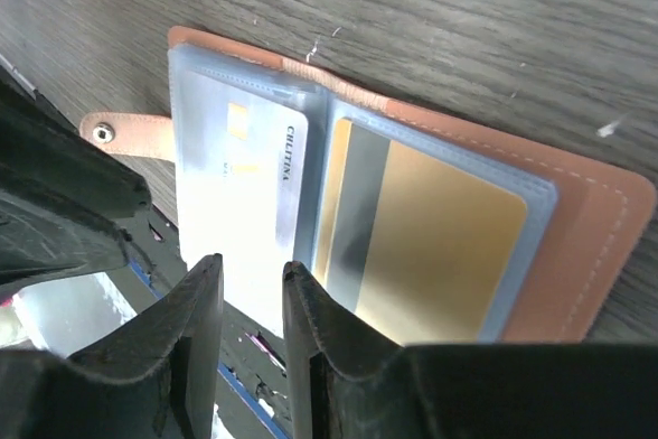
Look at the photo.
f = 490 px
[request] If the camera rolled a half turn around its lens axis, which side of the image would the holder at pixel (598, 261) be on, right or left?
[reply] Left.
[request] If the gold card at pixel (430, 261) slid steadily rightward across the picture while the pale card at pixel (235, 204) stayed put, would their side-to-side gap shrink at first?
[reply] No.
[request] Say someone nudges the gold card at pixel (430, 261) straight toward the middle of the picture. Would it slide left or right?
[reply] Left.
